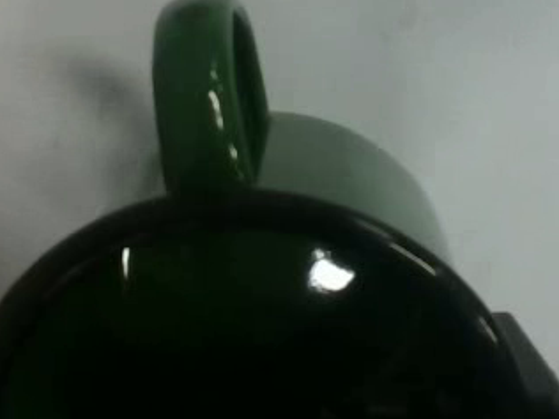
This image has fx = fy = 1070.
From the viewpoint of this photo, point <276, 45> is 28.3 cm away.
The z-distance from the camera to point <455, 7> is 28.0 cm.
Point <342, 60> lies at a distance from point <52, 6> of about 7.8 cm.
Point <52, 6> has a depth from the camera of 28.2 cm.
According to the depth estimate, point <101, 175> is 29.1 cm from the camera.
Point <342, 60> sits 28.3 cm from the camera.
